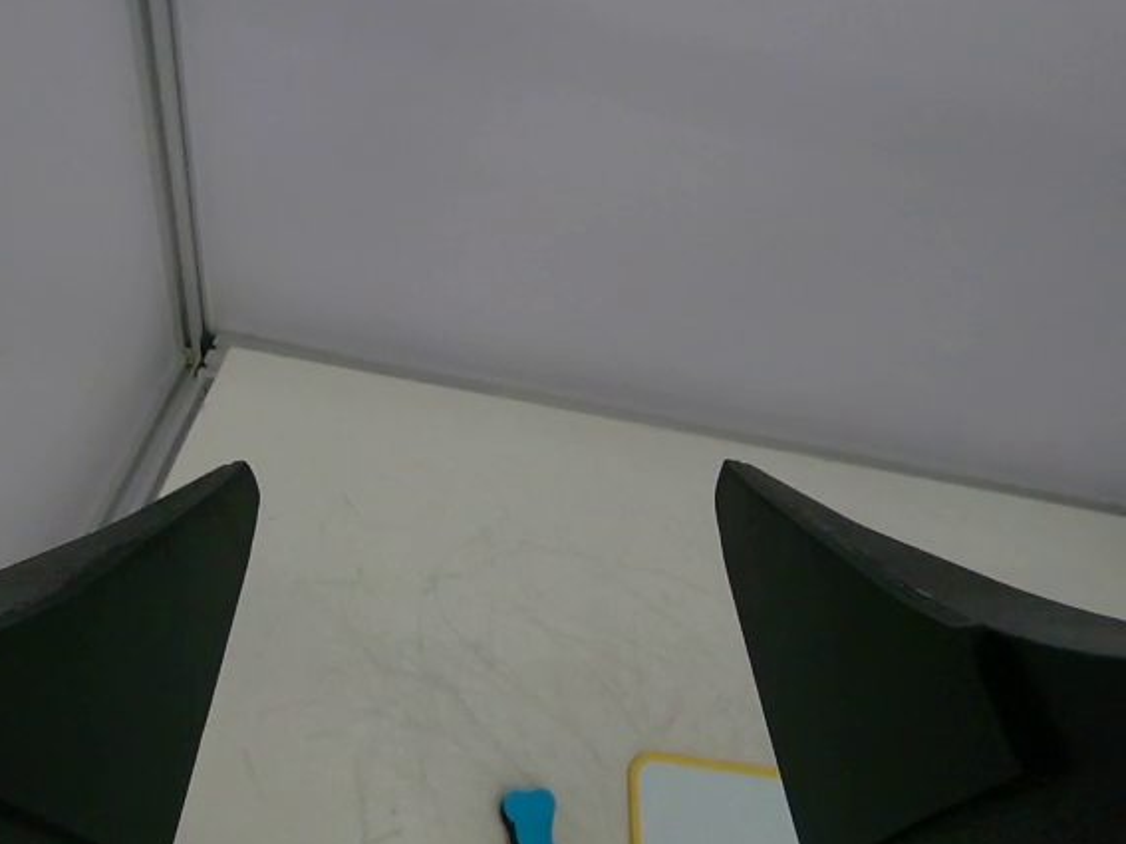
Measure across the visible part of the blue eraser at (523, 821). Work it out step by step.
Actual size ~ 3.6 cm
Endpoints: (503, 821), (553, 821)
Size in pixels = 553 - 503 = 50 px
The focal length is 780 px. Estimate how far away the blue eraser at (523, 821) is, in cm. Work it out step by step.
Distance from the camera = focal length * actual size / size in pixels = 780 * 3.6 / 50 = 56.2 cm
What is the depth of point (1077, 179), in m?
0.66
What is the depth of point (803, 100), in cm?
63.9
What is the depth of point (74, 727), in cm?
8.5
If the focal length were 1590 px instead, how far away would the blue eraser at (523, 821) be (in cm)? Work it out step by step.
Distance from the camera = focal length * actual size / size in pixels = 1590 * 3.6 / 50 = 114.5 cm
